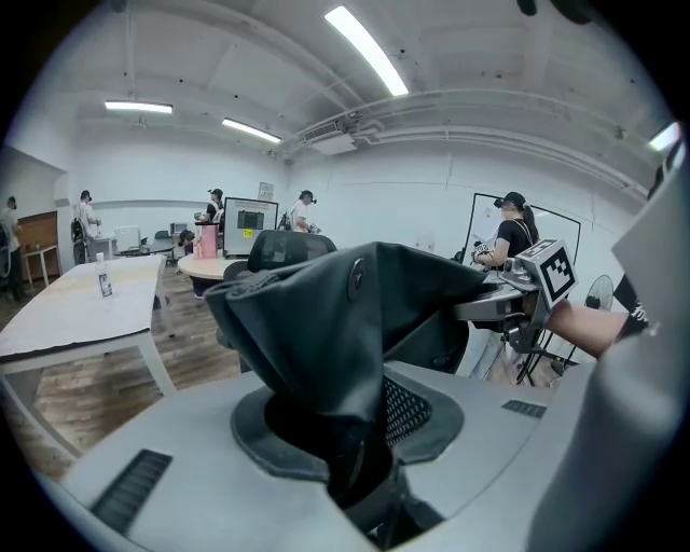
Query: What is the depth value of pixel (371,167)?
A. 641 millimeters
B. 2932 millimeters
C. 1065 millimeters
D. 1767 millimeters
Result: B.
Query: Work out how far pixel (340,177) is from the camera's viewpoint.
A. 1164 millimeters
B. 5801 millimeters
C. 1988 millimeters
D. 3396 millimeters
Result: D.
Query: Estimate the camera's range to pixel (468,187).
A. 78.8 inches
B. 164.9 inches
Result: A.
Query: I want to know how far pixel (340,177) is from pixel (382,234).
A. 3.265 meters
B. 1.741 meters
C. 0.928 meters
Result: B.
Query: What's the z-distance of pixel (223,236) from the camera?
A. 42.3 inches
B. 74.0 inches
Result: A.
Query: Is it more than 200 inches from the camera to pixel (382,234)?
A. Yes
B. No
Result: B.
